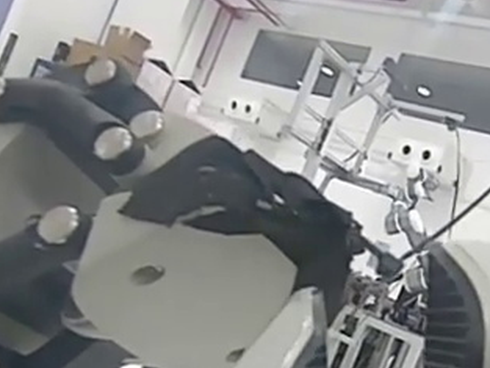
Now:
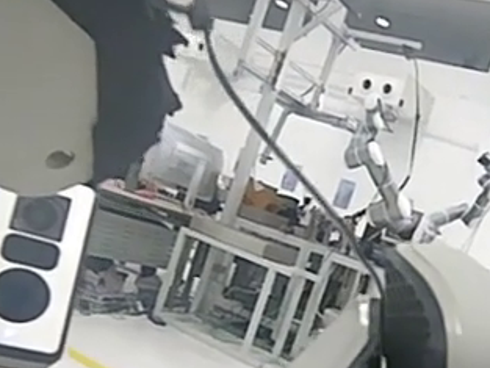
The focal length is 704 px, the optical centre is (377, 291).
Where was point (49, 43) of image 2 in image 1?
[258, 273]
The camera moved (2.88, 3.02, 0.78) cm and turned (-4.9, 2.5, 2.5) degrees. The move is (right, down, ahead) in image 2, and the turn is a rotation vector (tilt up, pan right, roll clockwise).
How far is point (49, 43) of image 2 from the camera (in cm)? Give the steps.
Match in image 1: (258, 273)
Lens distortion: small
Without the rotation = (258, 273) rotated by (4.9, -2.5, -2.5) degrees = (223, 218)
Shift in y = 218 - 43 = 175 px
Pixels from centre = 218 - 291 = -73 px
Depth = (focal length × move down - pixels from centre × move ahead) / shift = (704 × 3.02 - (-73) × 0.78) / 175 = (2126.08 - (-56.94)) / 175 = 2183.02 / 175 = 12.5 cm
